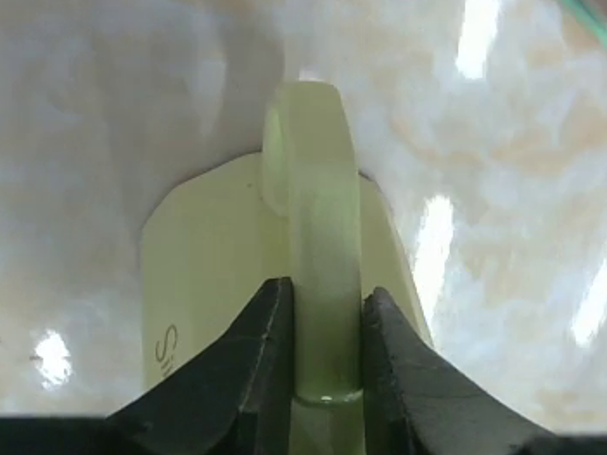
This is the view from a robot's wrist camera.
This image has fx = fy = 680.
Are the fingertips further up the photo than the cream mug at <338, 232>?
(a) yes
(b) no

(b)

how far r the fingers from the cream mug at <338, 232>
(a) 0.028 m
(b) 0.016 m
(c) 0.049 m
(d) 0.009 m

(a)

